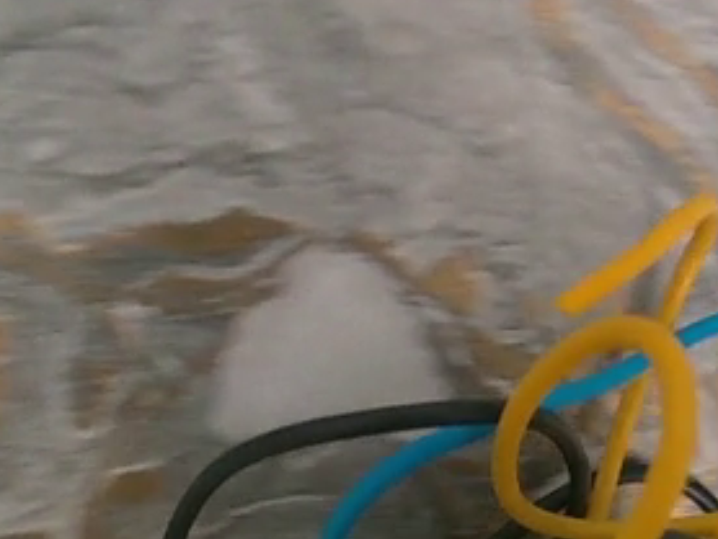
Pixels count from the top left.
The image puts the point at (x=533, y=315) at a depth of 92 mm.
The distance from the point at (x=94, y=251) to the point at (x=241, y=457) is 22 mm.
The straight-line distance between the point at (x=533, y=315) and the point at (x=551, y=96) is 20 mm.
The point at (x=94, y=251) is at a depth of 85 mm.
